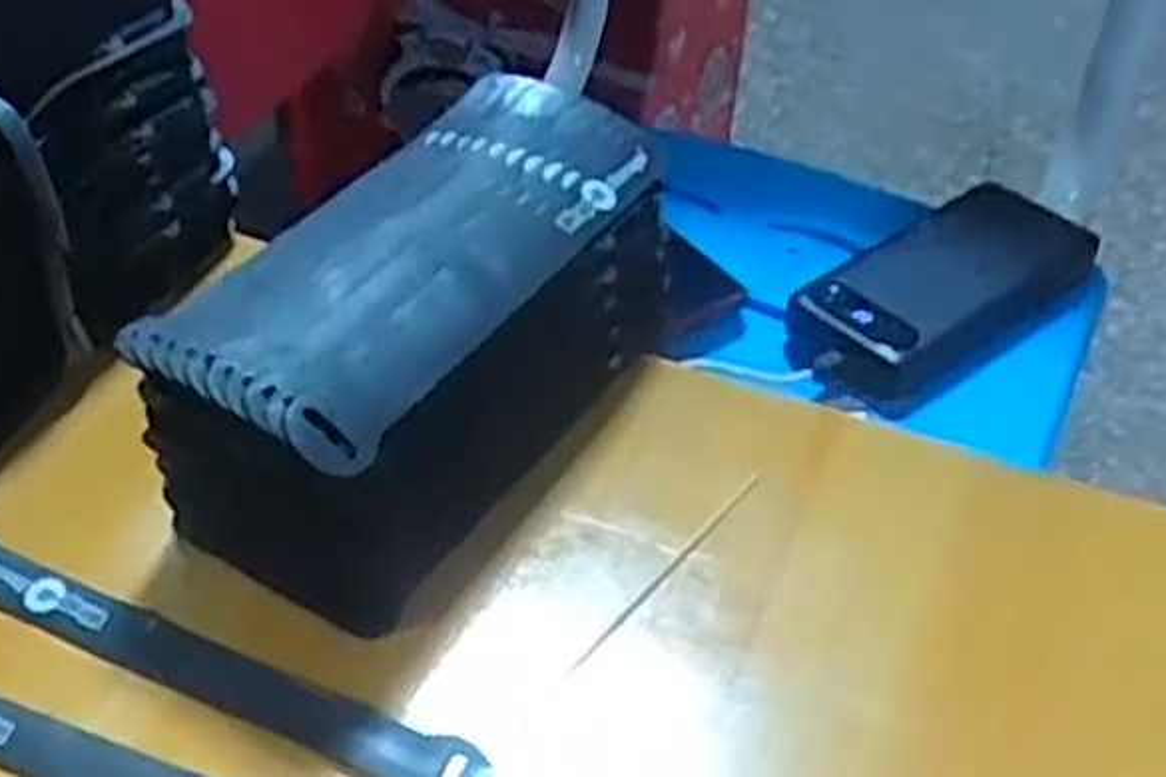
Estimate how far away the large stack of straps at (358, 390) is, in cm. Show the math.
Edge pixels: (595, 101), (193, 545)
Actual size ≈ 20.7 cm
Size in pixels = sqrt((595 - 193)^2 + (545 - 101)^2) = 599 px
Focal length ≈ 1350 px
Depth = focal length * actual size / size in pixels = 1350 * 20.7 / 599 = 46.7 cm
